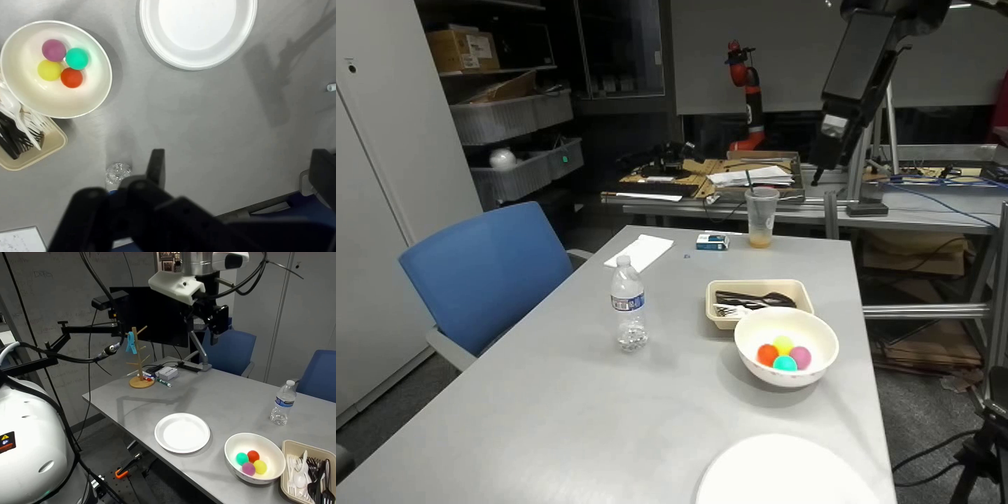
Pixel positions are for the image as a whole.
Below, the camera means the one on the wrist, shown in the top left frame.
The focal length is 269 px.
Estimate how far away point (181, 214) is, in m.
0.090
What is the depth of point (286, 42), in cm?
59.1
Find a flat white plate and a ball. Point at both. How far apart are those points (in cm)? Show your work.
Flat white plate: pixel (197, 20), depth ≈ 52.7 cm
Ball: pixel (54, 50), depth ≈ 46.9 cm
Offset in the image plane ≈ 26.3 cm
Depth offset = 52.7 − 46.9 = 5.8 cm
Straight-line distance = √(offset in the image plane² + depth offset²) = √(26.3² + 5.8²) = 26.9 cm
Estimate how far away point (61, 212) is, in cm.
70.8
